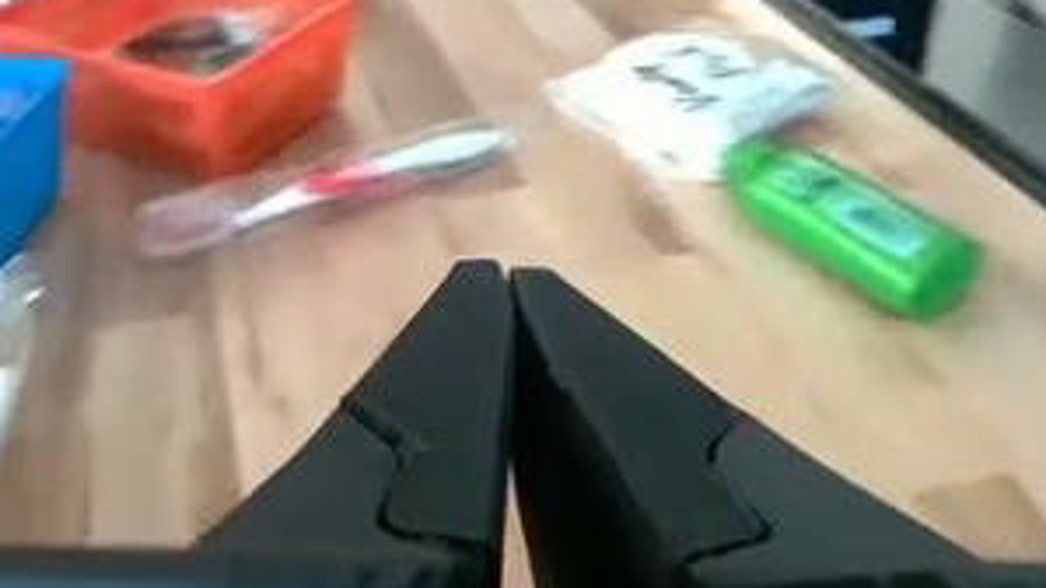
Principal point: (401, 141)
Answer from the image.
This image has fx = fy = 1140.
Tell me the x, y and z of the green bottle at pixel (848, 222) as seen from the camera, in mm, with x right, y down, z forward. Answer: (151, 28, 381)
